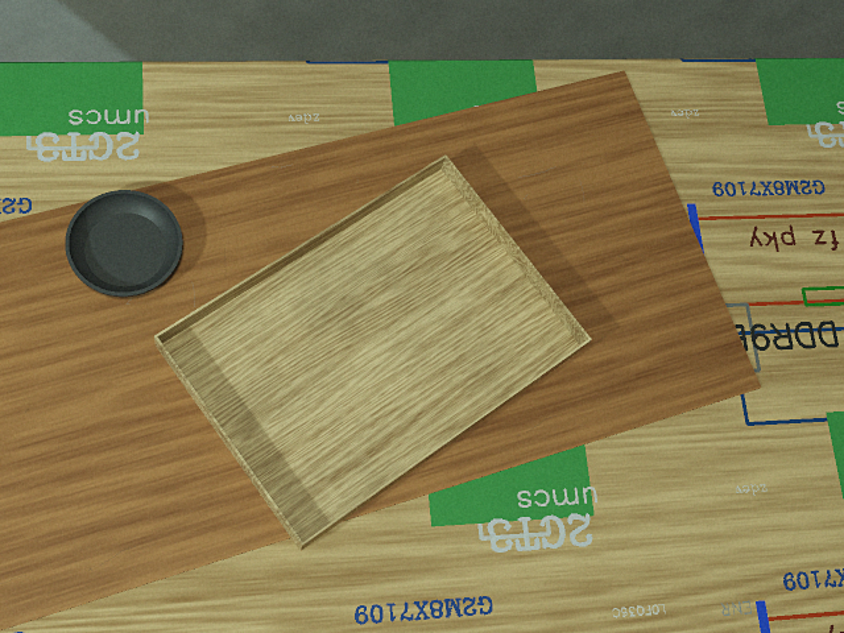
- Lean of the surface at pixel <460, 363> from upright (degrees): 90
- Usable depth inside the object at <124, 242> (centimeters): 1.2
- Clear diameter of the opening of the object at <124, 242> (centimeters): 6.8
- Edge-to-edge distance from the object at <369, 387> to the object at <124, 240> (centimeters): 2.8
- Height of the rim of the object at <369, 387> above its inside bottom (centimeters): 1.8
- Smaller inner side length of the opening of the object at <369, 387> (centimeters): 15.6
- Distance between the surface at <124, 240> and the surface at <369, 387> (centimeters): 18.5
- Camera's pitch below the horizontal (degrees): 69
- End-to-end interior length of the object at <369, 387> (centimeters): 22.6
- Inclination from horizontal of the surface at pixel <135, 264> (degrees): 0
